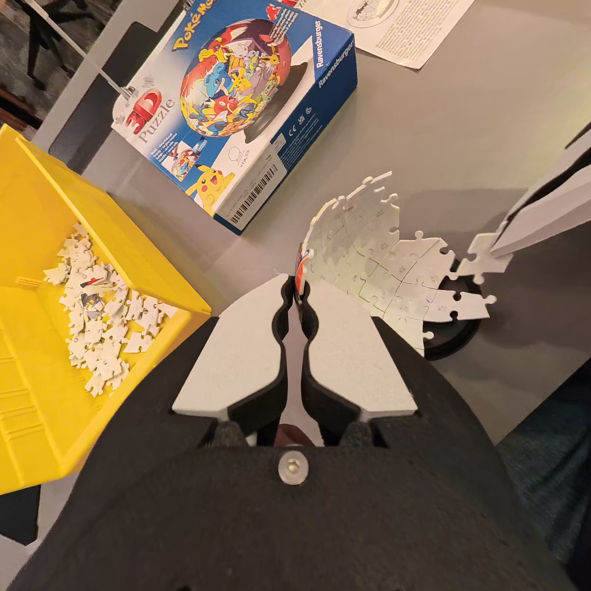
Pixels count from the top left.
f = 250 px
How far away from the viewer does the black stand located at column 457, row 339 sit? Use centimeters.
18.2 centimeters

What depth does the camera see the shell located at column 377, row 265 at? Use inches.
7.4 inches

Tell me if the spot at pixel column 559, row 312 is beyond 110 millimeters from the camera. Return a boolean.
True

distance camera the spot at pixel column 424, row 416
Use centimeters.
6.2 centimeters

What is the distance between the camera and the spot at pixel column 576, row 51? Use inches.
7.5 inches

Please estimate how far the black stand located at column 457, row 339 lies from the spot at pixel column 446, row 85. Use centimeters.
22.0 centimeters

